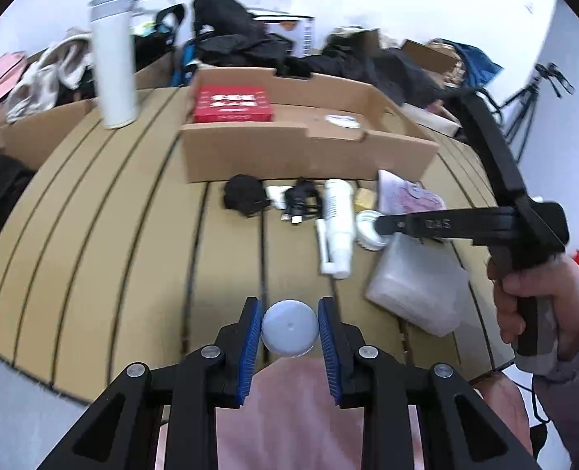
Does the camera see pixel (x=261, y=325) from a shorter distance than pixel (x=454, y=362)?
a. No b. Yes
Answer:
b. Yes
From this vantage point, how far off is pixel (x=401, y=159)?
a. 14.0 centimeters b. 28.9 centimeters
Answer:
b. 28.9 centimeters
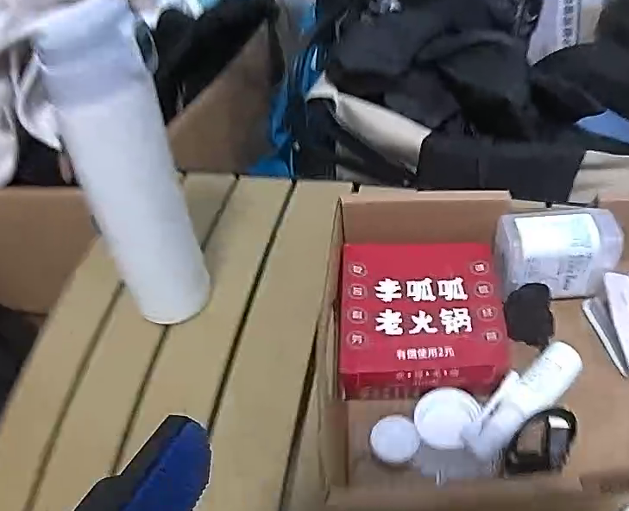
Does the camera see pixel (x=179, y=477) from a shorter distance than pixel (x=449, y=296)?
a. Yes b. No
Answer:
a. Yes
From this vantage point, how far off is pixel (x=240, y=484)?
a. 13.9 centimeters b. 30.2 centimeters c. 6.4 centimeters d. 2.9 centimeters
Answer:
b. 30.2 centimeters
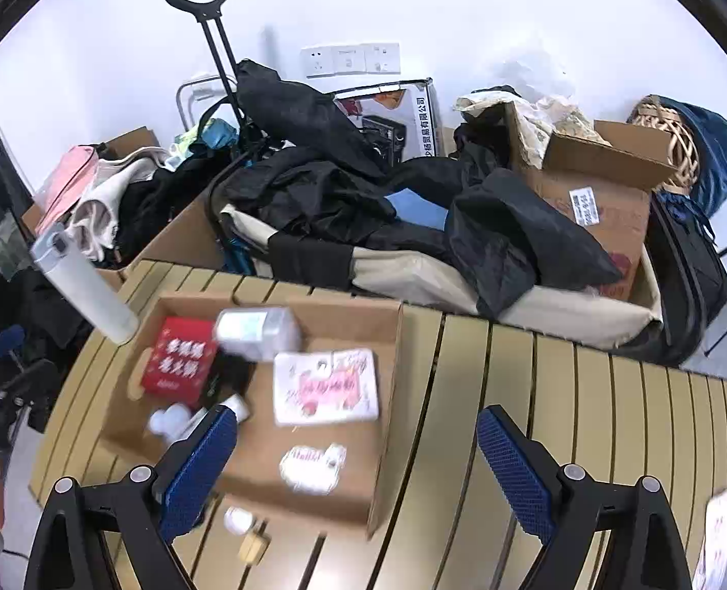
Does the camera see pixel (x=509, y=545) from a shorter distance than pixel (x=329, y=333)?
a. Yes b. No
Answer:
a. Yes
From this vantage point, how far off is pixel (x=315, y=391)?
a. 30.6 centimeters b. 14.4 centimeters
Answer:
a. 30.6 centimeters
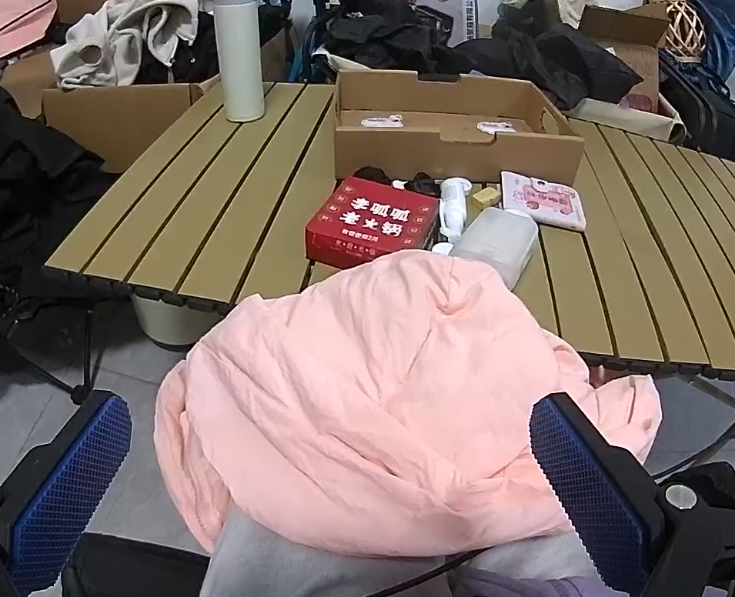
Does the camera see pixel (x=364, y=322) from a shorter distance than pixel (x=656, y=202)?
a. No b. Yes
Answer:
b. Yes
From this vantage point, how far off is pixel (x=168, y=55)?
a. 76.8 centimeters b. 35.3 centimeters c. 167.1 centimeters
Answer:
a. 76.8 centimeters
